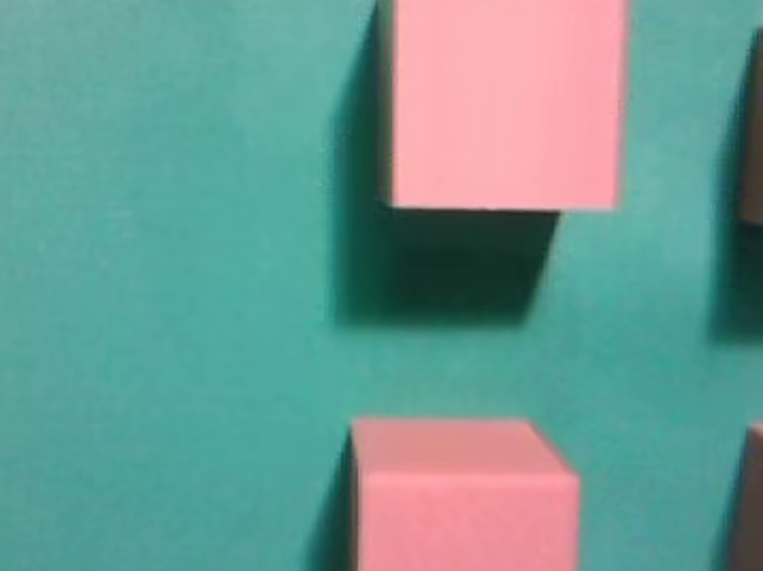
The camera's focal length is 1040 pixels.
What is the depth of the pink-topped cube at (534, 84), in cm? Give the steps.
Real size ~ 3.0 cm
Endpoints: (384, 81), (625, 87)
Size in pixels = sqrt((625 - 384)**2 + (87 - 81)**2) = 241 px
Depth = focal length * real size / size in pixels = 1040 * 3.0 / 241 = 12.9 cm
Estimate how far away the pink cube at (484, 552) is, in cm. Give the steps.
Real size ~ 3.0 cm
Endpoints: (356, 552), (576, 552)
Size in pixels = 576 - 356 = 220 px
Depth = focal length * real size / size in pixels = 1040 * 3.0 / 220 = 14.2 cm
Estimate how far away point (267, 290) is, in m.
0.160
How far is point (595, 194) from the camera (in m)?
0.135
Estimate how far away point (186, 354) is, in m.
0.161
